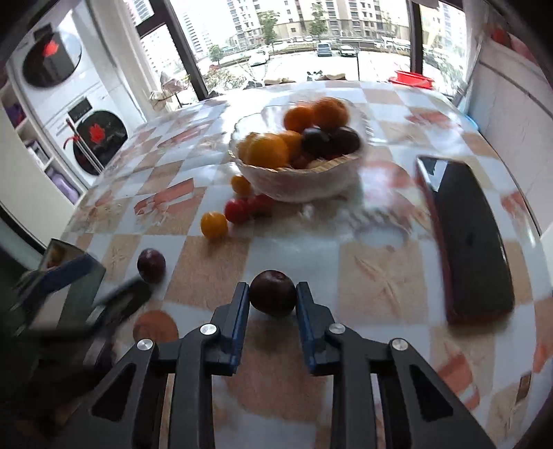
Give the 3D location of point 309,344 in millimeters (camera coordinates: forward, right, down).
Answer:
(71, 14, 40)

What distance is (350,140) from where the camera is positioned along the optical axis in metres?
0.152

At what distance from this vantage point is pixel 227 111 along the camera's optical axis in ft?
1.118

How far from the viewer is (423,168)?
0.157 m

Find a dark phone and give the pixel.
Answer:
[467,235]

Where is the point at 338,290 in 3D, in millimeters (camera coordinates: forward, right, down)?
(130, 44, 35)

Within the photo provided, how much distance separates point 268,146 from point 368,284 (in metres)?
0.120

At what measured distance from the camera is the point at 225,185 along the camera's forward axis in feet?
0.705

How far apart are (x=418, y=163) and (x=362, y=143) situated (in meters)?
0.076

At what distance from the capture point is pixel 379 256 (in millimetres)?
136

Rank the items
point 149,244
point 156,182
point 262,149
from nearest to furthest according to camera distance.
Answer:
point 262,149, point 149,244, point 156,182

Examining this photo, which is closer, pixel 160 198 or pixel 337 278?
pixel 337 278

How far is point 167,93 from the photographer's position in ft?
3.746

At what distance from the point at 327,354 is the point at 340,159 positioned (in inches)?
4.55

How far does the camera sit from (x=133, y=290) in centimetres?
10.8

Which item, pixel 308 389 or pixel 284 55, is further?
pixel 284 55

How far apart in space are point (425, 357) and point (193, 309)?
0.165m

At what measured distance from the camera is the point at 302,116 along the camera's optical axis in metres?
0.175

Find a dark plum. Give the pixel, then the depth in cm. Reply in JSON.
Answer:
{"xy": [273, 298], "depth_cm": 11.1}
